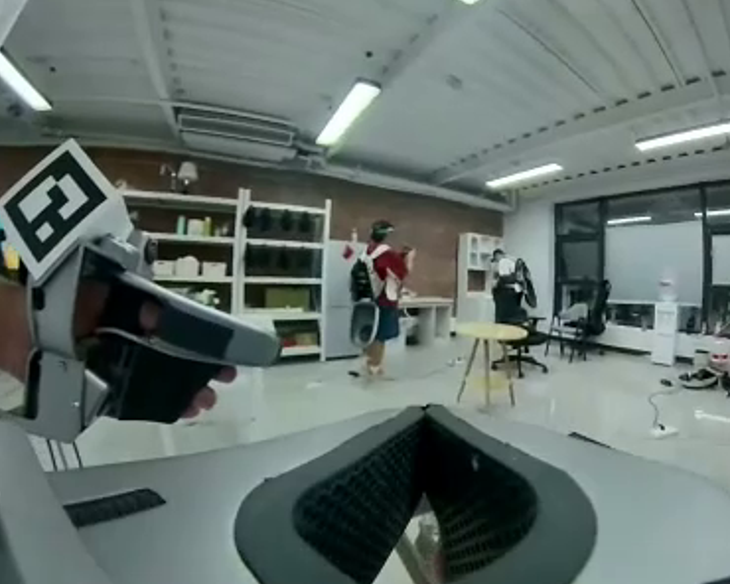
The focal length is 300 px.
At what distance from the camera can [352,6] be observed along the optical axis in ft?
4.970

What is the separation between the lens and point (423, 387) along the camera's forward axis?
2.890 metres

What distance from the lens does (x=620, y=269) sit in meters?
3.597

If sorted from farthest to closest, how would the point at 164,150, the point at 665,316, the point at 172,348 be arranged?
the point at 164,150, the point at 665,316, the point at 172,348

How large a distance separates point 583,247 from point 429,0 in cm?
457.1

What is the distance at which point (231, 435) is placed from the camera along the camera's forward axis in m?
1.938

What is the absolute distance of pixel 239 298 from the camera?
329.3 centimetres

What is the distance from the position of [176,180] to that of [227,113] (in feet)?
3.087

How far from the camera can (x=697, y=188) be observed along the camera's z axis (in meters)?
2.379

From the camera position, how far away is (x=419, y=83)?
2.319 m

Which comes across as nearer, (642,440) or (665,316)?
(642,440)

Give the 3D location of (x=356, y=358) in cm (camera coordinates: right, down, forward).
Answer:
(-12.3, 84.8, 384.2)

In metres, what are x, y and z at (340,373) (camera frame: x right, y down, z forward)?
(-0.281, 0.899, 3.284)

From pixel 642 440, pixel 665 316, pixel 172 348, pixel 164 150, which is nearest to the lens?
pixel 172 348

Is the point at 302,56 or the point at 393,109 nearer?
the point at 302,56

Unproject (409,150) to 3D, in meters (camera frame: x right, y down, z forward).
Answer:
(0.587, -2.006, 3.920)

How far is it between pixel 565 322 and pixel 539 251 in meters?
1.800

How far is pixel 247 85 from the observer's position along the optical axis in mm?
2525

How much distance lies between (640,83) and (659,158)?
206.3 cm

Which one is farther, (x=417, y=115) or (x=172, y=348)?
(x=417, y=115)

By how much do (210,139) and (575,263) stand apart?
18.894ft

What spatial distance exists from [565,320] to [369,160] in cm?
382.7

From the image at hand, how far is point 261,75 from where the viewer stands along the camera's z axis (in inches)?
93.05
